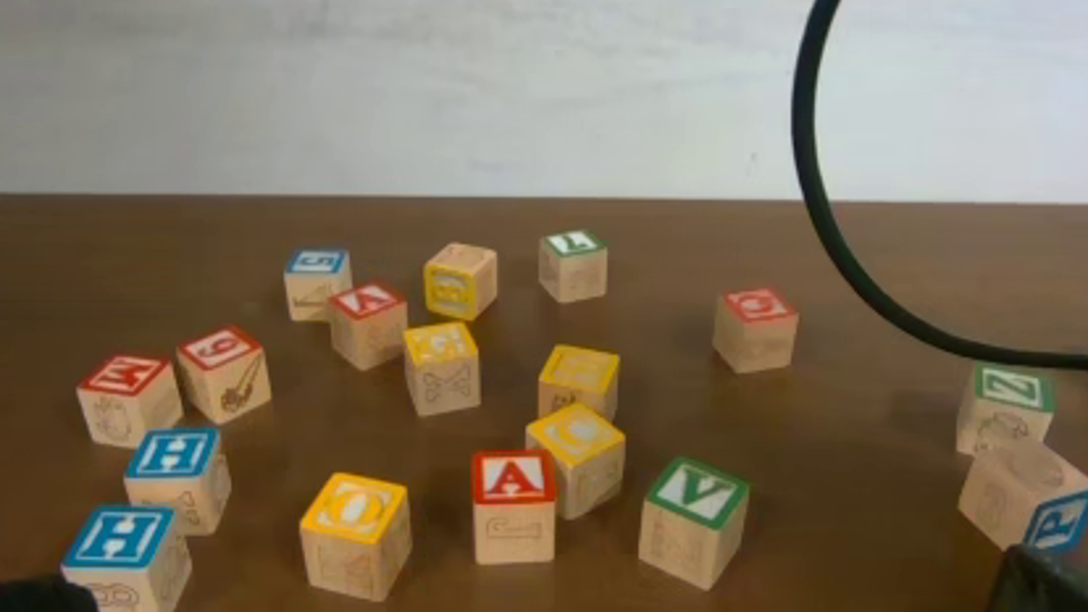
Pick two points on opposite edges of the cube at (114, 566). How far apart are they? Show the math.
Physical size: about 4.3 cm
Endpoints: (64, 566), (190, 566)
Size in the image = 190 - 64 = 126 px
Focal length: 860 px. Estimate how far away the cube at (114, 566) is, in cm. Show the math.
Distance from the camera = focal length * physical size / size in the image = 860 * 4.3 / 126 = 29.3 cm
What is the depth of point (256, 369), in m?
0.401
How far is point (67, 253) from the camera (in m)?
0.553
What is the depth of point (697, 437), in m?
0.388
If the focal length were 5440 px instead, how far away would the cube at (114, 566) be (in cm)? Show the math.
Distance from the camera = focal length * physical size / size in the image = 5440 * 4.3 / 126 = 185.7 cm
